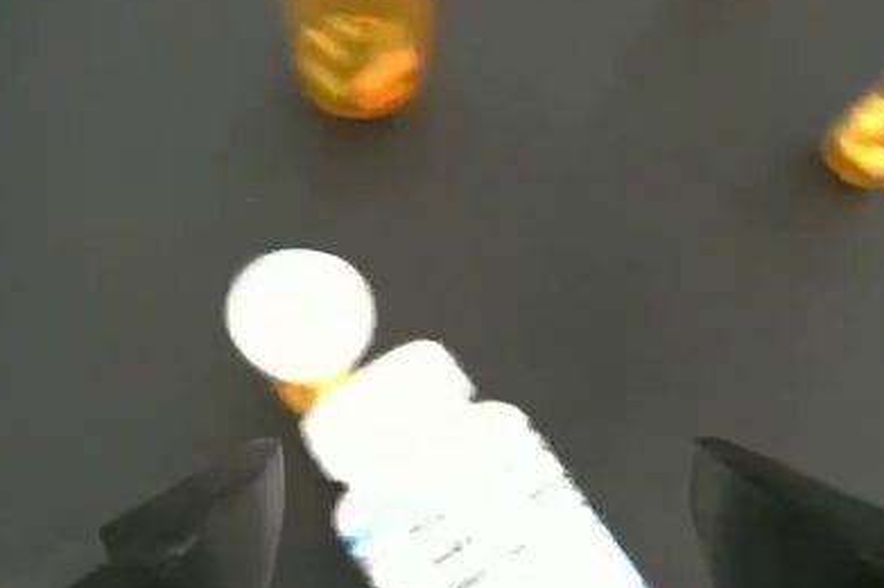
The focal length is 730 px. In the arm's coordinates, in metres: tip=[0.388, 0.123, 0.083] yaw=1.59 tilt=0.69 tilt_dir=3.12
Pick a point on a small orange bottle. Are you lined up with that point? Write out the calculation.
Small orange bottle: at (299, 322)
Going straight down, the gripper lands at: (454, 499)
Error right in the picture ≈ -0.032 m
Error up in the picture ≈ 0.034 m
Picture right, in the arm's axes = (cos(yaw), sin(yaw)) = (cos(1.59), sin(1.59)) = (-0.019, 1.000)
Picture up, in the arm's axes = (-sin(yaw), cos(yaw)) = (-1.000, -0.019)
Move = error right * picture right + error up * picture up = -0.032 * (-0.019, 1.000) + 0.034 * (-1.000, -0.019) = (-0.033, -0.033) m
Target = tip + move = (0.388, 0.123) + (-0.033, -0.033) = (0.355, 0.090) m
Length of the move = sqrt((-0.033)^2 + (-0.033)^2) = 0.047 m
Lined up (within 0.02 m)? 0.047 >= 0.02, so no
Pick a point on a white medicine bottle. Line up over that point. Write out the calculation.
White medicine bottle: at (478, 541)
Going straight down, the gripper lands at: (454, 499)
Error right in the picture ≈ 0.005 m
Error up in the picture ≈ -0.008 m
Picture right, in the arm's axes = (cos(yaw), sin(yaw)) = (cos(1.59), sin(1.59)) = (-0.019, 1.000)
Picture up, in the arm's axes = (-sin(yaw), cos(yaw)) = (-1.000, -0.019)
Move = error right * picture right + error up * picture up = 0.005 * (-0.019, 1.000) + (-0.008) * (-1.000, -0.019) = (0.008, 0.005) m
Target = tip + move = (0.388, 0.123) + (0.008, 0.005) = (0.396, 0.128) m
Length of the move = sqrt(0.008^2 + 0.005^2) = 0.009 m
Lined up before moving (within 0.02 m)? 0.009 < 0.02, so yes
